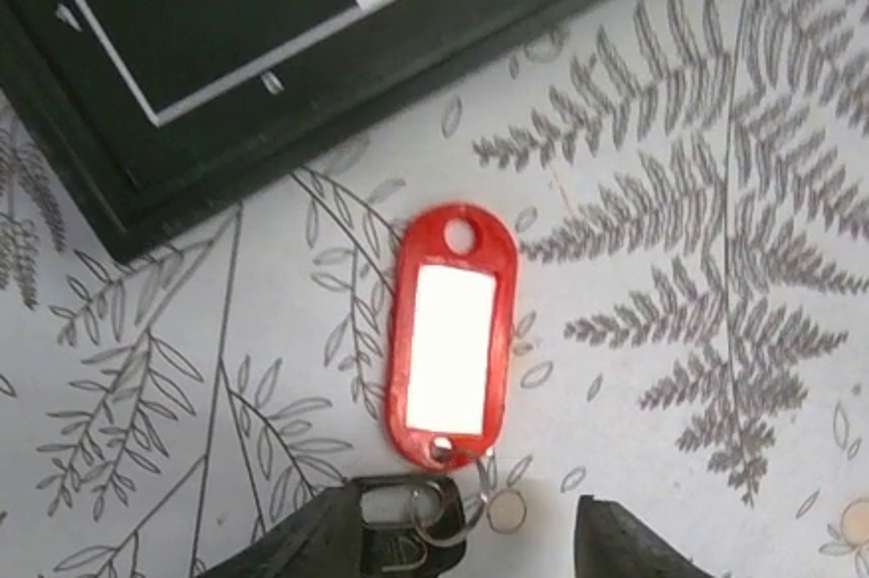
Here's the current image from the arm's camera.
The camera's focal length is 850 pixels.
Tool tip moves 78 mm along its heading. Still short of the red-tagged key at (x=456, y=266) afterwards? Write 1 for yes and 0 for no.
0

